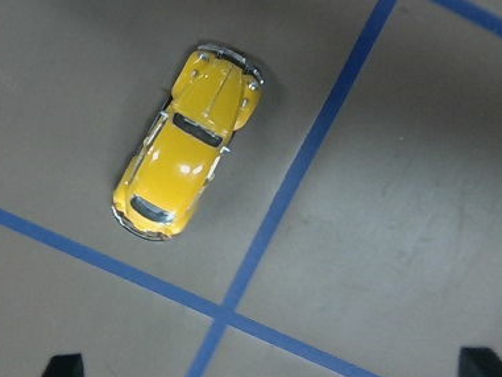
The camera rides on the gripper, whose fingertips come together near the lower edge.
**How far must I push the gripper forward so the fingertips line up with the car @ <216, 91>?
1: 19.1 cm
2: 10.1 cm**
1: 19.1 cm

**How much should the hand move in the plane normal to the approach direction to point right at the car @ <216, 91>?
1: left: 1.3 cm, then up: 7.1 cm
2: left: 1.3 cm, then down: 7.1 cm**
1: left: 1.3 cm, then up: 7.1 cm

